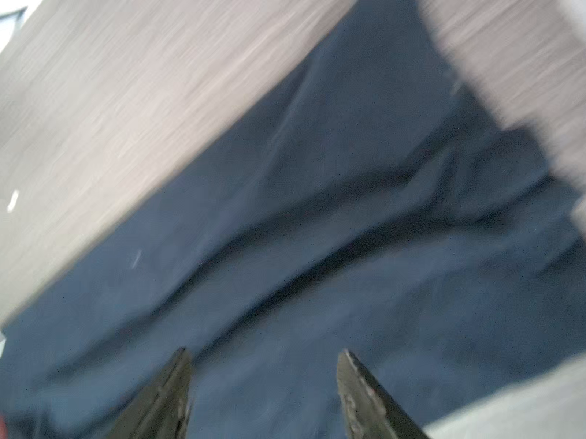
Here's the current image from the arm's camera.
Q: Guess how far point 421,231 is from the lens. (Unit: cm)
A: 16
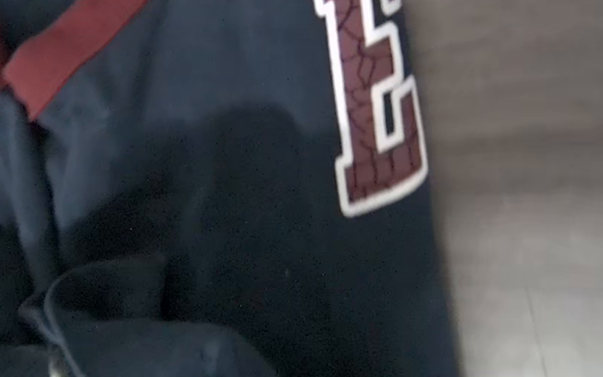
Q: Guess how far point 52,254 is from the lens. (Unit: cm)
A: 18
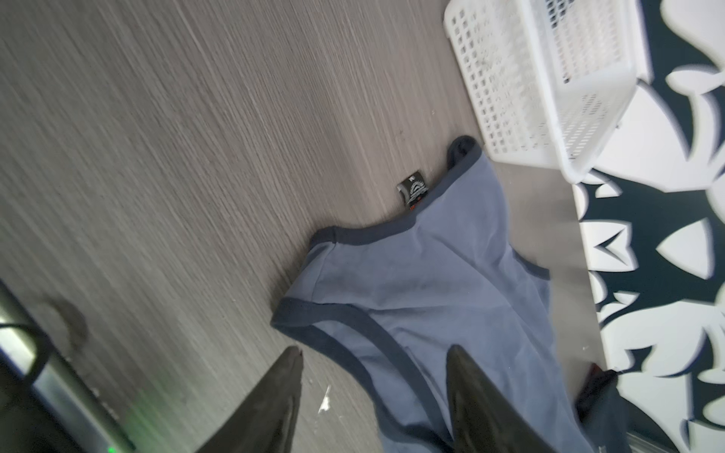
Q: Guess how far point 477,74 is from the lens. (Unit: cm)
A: 31
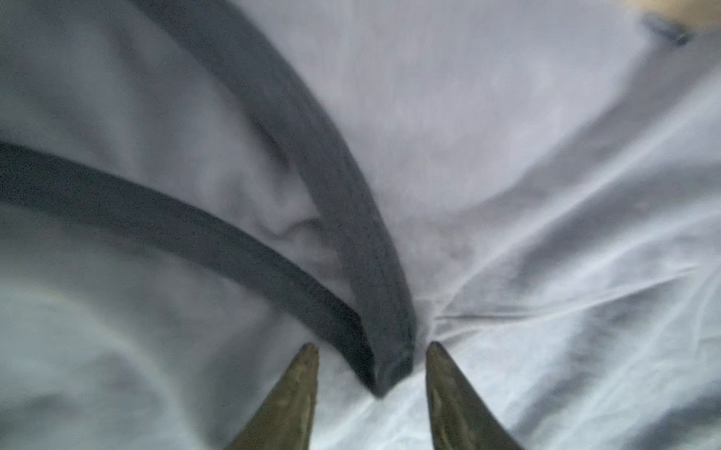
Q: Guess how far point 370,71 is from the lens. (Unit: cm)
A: 9
